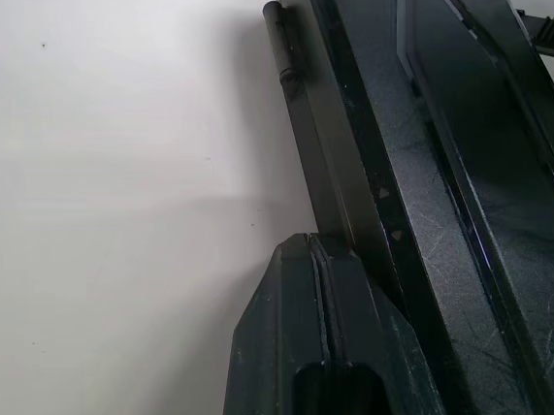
[INFO] camera range to pixel (503, 355): 7.1 centimetres.
[INFO] pixel (192, 269) depth (from camera): 9.6 centimetres.
[INFO] pixel (286, 329) depth from viewpoint: 6.1 centimetres.
[INFO] estimated depth of pixel (545, 202): 9.3 centimetres.
[INFO] distance from pixel (286, 329) to pixel (503, 355): 4.3 centimetres.
